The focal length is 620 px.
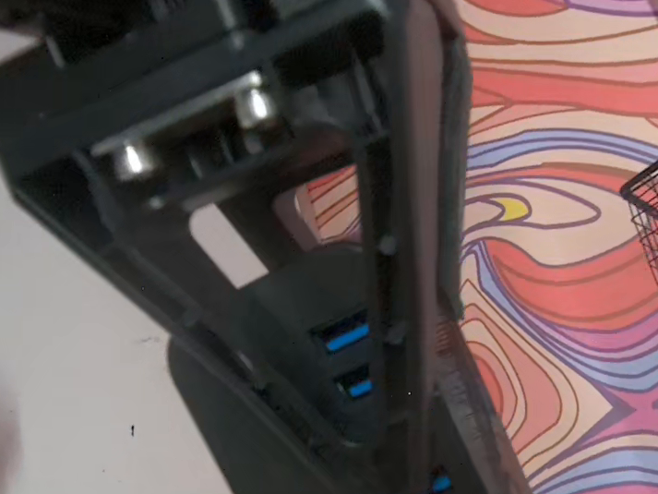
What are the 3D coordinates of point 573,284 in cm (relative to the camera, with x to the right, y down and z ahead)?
(22.6, 3.1, 54.0)

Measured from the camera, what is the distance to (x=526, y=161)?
0.598m

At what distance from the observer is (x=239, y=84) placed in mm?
93

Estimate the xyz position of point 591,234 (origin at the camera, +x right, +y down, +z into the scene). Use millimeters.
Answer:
(239, -11, 536)

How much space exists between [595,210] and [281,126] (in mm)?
503

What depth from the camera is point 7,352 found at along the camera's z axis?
468 mm

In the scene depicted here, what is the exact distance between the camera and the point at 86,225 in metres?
0.108

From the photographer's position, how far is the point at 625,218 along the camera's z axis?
51.5 cm

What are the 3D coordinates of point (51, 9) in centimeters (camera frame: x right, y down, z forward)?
(-3.7, -3.0, 10.4)

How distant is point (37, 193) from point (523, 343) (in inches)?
20.58

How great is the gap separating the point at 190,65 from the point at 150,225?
2.8cm

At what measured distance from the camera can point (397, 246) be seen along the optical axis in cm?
9.8

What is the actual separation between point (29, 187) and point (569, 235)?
0.518 metres

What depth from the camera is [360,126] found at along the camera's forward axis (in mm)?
94

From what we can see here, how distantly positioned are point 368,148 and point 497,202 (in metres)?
0.544

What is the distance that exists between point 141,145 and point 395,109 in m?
0.038

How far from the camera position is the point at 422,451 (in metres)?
0.108

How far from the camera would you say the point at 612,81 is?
54.5cm
